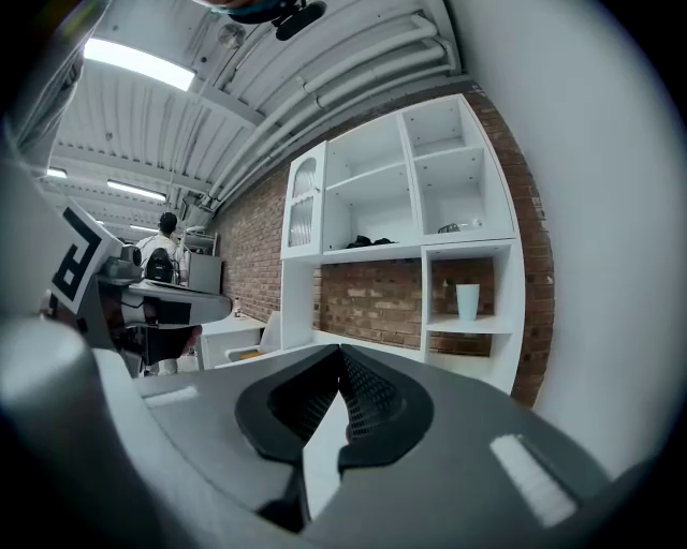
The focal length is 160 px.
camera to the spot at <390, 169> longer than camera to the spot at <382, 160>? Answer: no
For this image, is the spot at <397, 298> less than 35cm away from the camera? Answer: no
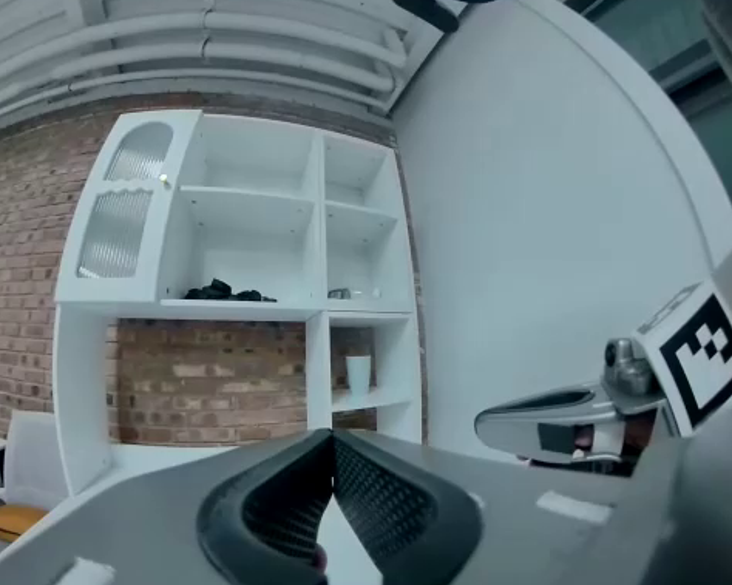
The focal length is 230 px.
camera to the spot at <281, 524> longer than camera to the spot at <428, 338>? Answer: no
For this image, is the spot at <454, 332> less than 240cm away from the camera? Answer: yes
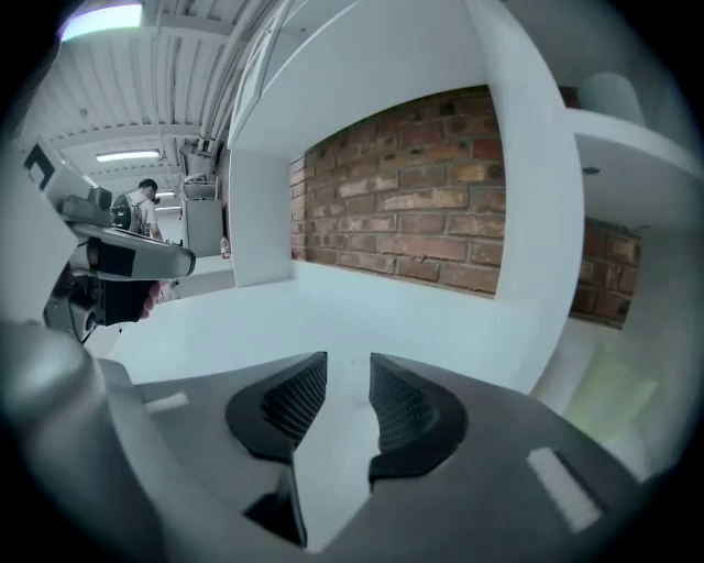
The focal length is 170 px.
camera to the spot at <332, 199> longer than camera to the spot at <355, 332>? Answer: yes
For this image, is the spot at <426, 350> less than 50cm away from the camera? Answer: yes
